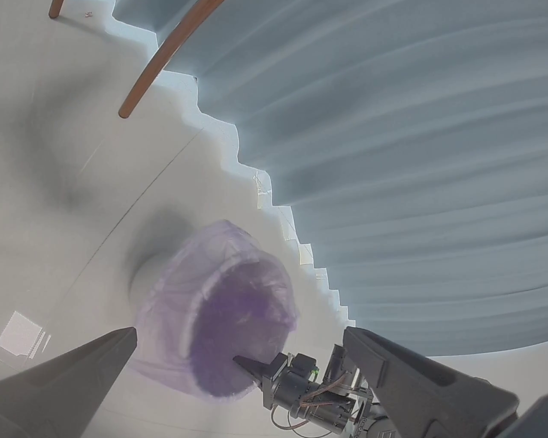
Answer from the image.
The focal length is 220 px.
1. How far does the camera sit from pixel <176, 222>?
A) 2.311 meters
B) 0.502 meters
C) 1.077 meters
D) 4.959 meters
B
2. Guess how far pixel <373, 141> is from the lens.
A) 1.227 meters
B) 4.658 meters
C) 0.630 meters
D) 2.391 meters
C
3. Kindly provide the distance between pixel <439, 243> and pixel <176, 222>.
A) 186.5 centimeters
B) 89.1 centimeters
B
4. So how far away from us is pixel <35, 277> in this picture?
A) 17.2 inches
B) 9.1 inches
B
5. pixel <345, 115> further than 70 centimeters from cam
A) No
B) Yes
A
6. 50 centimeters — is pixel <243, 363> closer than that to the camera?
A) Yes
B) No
A
